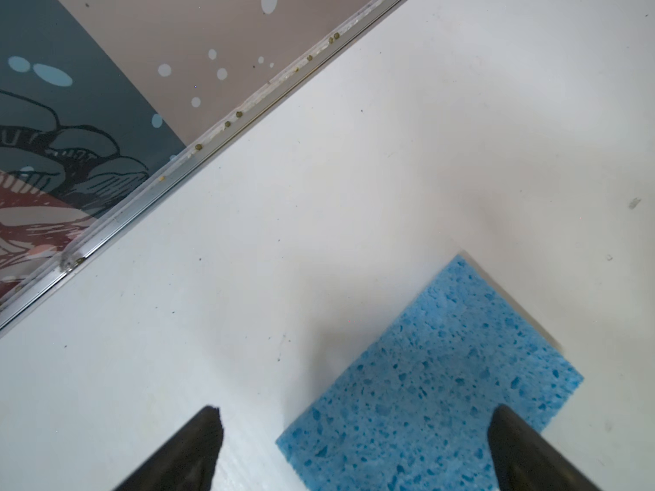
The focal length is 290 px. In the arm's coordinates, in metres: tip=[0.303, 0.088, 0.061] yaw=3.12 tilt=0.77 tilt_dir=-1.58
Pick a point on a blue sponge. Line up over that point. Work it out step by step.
Blue sponge: pixel (386, 448)
Going straight down, the gripper lands at: (350, 396)
Error right in the image ≈ 0.017 m
Error up in the image ≈ -0.021 m
Image right, in the arm's axes = (cos(yaw), sin(yaw)) = (cos(3.12), sin(3.12)) = (-1.000, 0.022)
Image up, in the arm's axes = (-sin(yaw), cos(yaw)) = (-0.022, -1.000)
Move = error right × image right + error up × image up = 0.017 × (-1.000, 0.022) + (-0.021) × (-0.022, -1.000) = (-0.017, 0.021) m
Target = tip + move = (0.303, 0.088) + (-0.017, 0.021) = (0.286, 0.109) m
Distance to move = √((-0.017)² + 0.021²) = 0.027 m
Lined up to begin with (within 0.02 m)? 0.027 ≥ 0.02, so no
